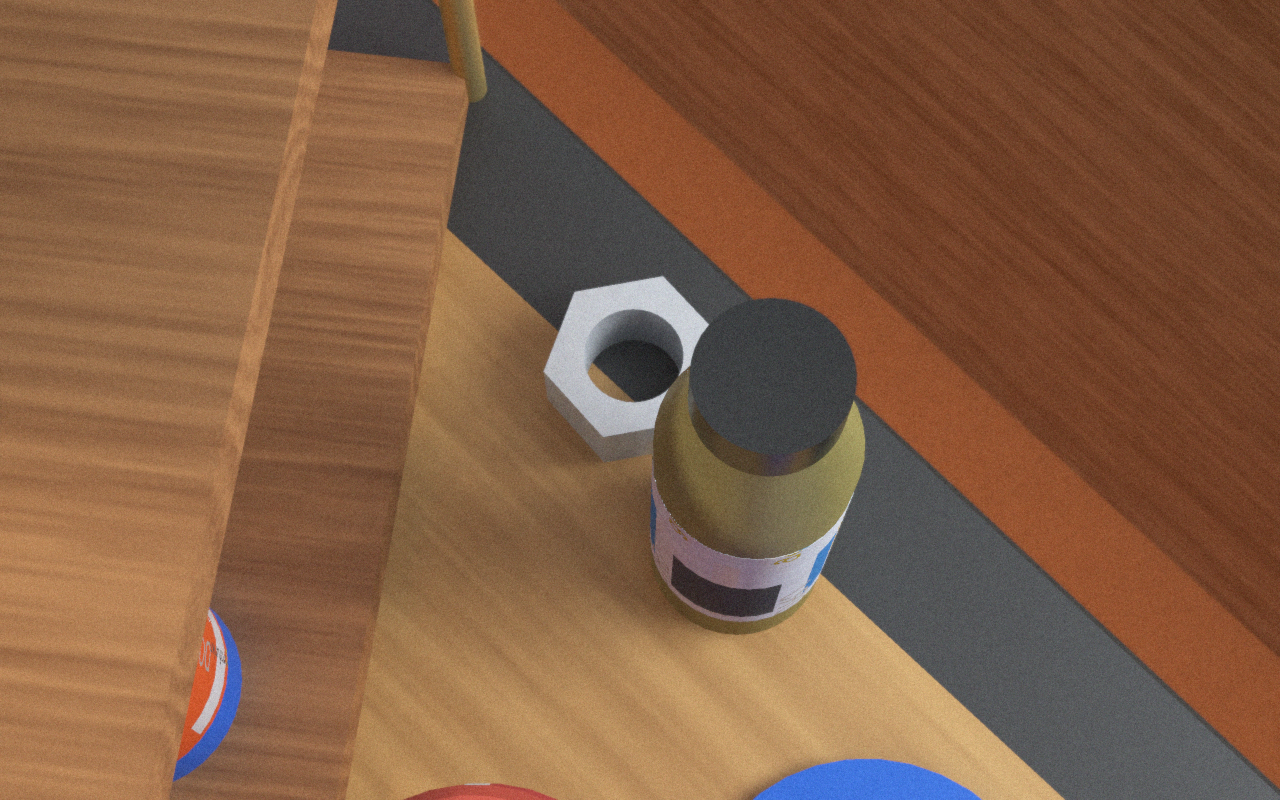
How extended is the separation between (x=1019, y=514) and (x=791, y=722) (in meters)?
0.886

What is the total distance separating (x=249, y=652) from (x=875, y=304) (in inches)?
37.96

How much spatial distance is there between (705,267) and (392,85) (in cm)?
9.5

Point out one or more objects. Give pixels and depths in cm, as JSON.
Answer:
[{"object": "nut", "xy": [601, 330], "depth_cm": 42.7}]

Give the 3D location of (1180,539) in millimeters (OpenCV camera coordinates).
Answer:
(382, 99, 1214)

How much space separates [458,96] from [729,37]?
78.3 centimetres

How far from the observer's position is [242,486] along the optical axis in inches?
16.34

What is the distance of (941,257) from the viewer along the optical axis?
1.192 meters

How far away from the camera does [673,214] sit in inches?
52.85

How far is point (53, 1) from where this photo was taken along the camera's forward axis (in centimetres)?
29.0

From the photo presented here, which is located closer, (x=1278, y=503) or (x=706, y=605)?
(x=706, y=605)

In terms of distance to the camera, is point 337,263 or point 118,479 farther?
point 337,263

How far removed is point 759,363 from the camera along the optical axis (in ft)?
1.011

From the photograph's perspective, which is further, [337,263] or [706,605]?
[337,263]

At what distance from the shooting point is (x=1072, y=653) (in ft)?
1.360

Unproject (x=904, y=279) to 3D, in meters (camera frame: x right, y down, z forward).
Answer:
(0.195, -0.089, 1.264)

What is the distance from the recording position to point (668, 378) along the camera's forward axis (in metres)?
0.438

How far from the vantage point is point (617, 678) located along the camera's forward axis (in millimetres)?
412
